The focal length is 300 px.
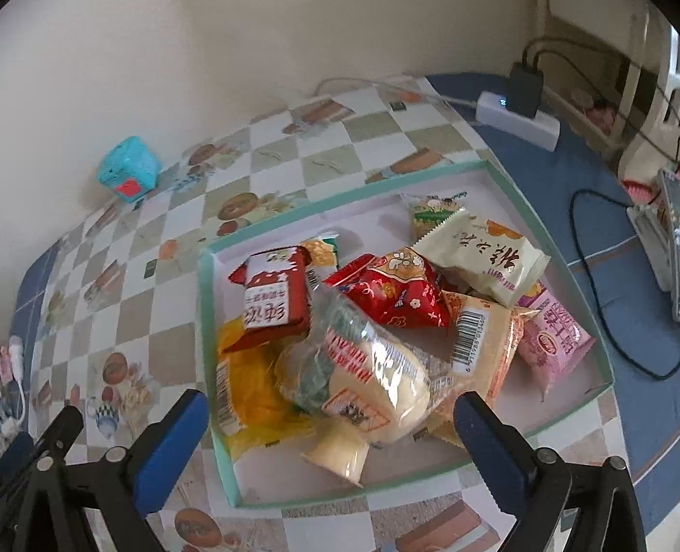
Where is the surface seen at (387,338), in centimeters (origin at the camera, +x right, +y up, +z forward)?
(2.3, -3.0, 13.9)

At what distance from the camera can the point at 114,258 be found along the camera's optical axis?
1.142ft

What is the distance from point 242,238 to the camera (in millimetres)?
270

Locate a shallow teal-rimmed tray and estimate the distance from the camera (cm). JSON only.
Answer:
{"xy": [492, 167], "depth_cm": 24.8}

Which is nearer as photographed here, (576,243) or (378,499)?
(378,499)

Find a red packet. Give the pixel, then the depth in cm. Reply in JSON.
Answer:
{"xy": [396, 289], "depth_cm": 18.8}

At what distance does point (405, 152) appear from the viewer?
312 mm

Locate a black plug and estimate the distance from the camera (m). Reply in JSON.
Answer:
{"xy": [518, 111], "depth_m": 0.281}

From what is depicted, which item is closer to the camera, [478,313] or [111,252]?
[478,313]

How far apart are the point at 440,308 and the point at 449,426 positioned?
0.07m

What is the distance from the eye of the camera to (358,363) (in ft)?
0.42

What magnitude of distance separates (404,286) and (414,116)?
0.923ft

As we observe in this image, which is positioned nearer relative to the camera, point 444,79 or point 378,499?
point 378,499

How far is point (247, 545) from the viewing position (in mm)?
151

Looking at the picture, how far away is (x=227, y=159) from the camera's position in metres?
0.39

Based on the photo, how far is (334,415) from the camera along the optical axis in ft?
0.47

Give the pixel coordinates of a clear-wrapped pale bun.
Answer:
[372, 375]

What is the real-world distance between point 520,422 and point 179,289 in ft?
1.11

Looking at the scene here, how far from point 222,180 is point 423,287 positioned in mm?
308

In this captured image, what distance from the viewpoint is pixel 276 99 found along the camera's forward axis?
1.350 feet

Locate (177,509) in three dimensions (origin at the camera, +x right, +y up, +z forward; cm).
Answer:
(-14.5, -20.4, 17.0)
